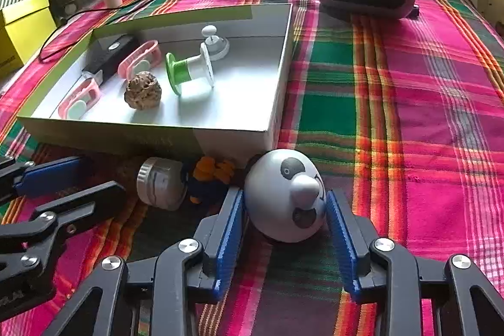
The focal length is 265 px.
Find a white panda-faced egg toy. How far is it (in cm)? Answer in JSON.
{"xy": [285, 194], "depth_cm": 10.7}
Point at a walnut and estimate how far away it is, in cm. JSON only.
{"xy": [142, 91], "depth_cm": 16.7}
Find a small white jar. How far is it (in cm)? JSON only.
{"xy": [160, 184], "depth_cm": 11.8}
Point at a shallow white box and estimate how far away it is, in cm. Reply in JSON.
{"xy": [280, 81], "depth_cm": 14.8}
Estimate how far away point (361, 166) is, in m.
0.145
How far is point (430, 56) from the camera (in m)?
0.216
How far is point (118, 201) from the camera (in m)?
0.113
